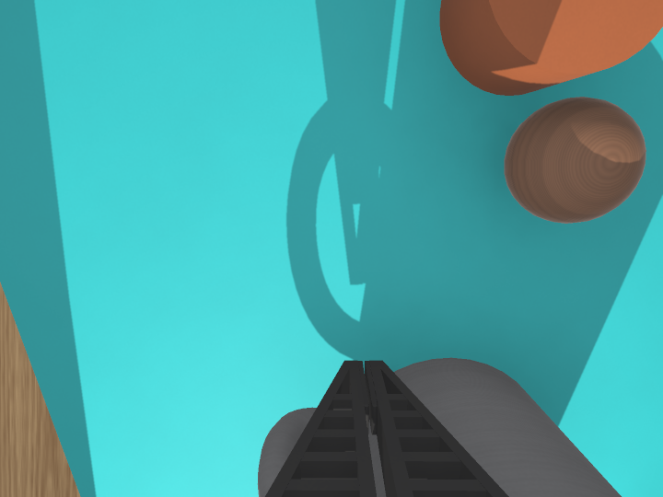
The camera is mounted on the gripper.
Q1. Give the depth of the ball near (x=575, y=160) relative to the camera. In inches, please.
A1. 4.8 inches

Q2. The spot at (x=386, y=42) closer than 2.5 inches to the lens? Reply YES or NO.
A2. NO

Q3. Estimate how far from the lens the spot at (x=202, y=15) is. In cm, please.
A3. 14.4 centimeters

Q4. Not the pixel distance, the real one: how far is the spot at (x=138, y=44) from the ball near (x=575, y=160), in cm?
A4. 14.3 centimeters

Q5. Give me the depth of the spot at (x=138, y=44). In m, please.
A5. 0.145 meters

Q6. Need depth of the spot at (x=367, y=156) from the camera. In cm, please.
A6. 15.6 centimeters

